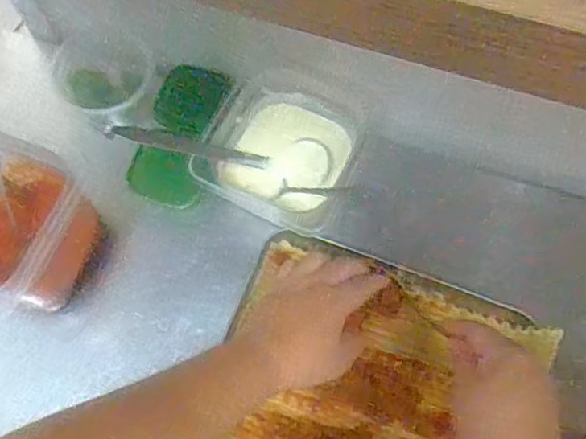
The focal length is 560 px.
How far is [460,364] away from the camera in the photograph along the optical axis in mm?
465

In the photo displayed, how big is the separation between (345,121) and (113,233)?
0.28 meters

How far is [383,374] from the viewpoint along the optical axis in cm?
56.6

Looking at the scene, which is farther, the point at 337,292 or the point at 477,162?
the point at 477,162

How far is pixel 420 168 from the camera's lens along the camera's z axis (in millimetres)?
627

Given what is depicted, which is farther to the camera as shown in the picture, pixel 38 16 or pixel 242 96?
pixel 38 16

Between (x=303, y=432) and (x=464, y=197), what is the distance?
1.013 ft

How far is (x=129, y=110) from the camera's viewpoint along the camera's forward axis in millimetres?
640

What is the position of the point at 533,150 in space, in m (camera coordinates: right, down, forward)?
(0.264, -0.076, 0.628)

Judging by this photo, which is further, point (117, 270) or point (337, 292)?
point (117, 270)

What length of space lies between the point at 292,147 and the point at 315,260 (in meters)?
0.15

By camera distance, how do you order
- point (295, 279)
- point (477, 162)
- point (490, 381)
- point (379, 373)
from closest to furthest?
point (490, 381)
point (295, 279)
point (379, 373)
point (477, 162)

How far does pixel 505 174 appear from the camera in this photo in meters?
0.63

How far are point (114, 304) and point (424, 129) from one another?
38.9 cm

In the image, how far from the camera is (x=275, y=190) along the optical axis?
2.018 ft

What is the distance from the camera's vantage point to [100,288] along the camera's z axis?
60.4 centimetres

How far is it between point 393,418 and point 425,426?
31 millimetres

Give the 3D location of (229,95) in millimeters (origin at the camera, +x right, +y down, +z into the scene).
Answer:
(-66, -128, 576)

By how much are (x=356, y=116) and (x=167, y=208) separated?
0.23 m

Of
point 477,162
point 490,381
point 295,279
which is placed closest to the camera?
point 490,381

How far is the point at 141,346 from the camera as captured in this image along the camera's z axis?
59.8cm

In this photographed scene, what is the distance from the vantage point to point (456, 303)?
1.964ft

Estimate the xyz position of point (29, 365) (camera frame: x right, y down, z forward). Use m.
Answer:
(-0.279, 0.155, 0.587)
